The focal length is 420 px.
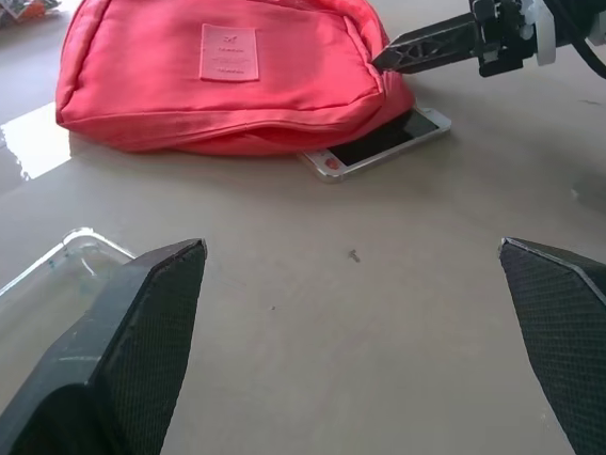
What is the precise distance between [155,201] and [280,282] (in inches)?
3.50

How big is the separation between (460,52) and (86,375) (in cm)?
28.6

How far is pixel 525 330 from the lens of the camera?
90 mm

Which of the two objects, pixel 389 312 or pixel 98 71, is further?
pixel 98 71

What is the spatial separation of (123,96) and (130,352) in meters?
0.253

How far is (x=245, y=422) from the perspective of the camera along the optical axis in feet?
0.528

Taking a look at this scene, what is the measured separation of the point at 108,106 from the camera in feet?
0.883

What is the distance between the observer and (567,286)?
0.242ft

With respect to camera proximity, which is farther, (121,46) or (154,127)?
(121,46)

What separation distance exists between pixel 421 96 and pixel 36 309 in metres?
0.300

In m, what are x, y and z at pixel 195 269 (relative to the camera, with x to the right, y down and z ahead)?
(-0.024, 0.010, 0.097)

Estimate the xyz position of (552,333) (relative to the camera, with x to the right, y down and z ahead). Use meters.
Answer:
(0.048, 0.021, 0.079)

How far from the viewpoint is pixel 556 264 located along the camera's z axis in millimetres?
77

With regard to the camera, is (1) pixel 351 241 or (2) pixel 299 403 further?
(1) pixel 351 241

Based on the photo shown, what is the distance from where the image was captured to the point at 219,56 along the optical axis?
12.53 inches

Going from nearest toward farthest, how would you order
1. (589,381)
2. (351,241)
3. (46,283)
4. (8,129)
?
(589,381)
(46,283)
(351,241)
(8,129)

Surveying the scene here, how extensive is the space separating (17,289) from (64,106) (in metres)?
0.130

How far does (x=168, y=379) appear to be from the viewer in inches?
3.08

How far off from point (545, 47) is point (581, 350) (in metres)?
0.233

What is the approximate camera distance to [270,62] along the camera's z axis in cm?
32.0

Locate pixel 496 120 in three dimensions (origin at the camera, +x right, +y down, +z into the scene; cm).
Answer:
(15.1, -8.4, 32.4)

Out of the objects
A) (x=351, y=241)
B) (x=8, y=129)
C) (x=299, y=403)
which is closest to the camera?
(x=299, y=403)

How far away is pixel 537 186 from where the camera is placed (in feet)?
0.897
